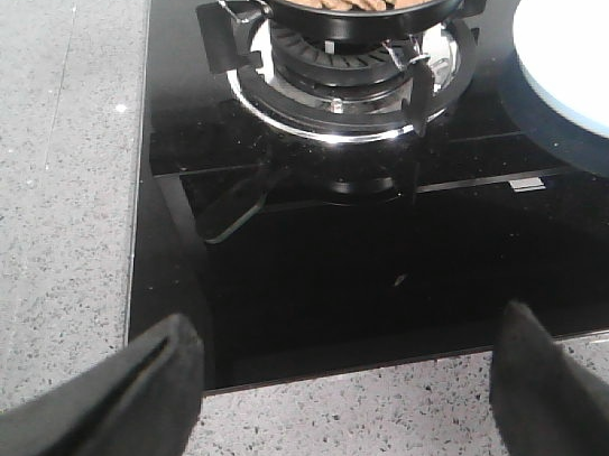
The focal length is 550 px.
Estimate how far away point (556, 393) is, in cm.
9.1
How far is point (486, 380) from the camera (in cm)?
27.6
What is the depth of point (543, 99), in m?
0.381
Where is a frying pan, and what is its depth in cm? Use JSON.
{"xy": [325, 25], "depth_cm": 30.7}
